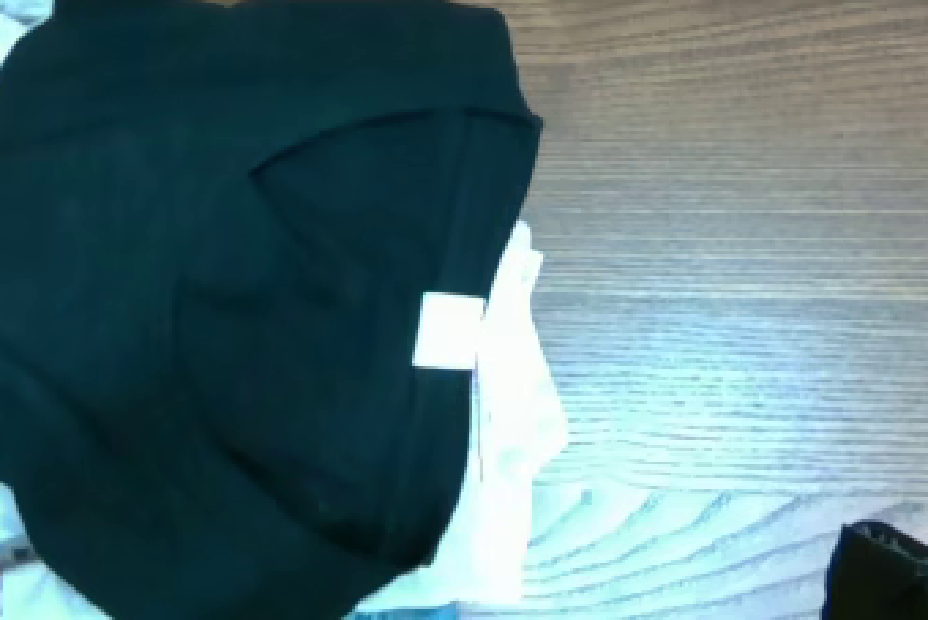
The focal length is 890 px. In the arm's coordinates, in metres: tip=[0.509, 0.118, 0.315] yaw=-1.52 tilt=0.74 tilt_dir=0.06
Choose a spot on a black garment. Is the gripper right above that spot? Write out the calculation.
Black garment: at (216, 293)
Where the gripper would land: (413, 515)
Error right in the picture ≈ -0.069 m
Error up in the picture ≈ 0.074 m
Picture right, in the arm's axes = (cos(yaw), sin(yaw)) = (cos(-1.52), sin(-1.52)) = (0.051, -0.999)
Picture up, in the arm's axes = (-sin(yaw), cos(yaw)) = (0.999, 0.051)
Move = error right × picture right + error up × picture up = -0.069 × (0.051, -0.999) + 0.074 × (0.999, 0.051) = (0.070, 0.073) m
New position = tip + move = (0.509, 0.118) + (0.070, 0.073) = (0.579, 0.191) m
Length of the move = √(0.070² + 0.073²) = 0.101 m
Lined up (within 0.02 m)? 0.101 ≥ 0.02, so no
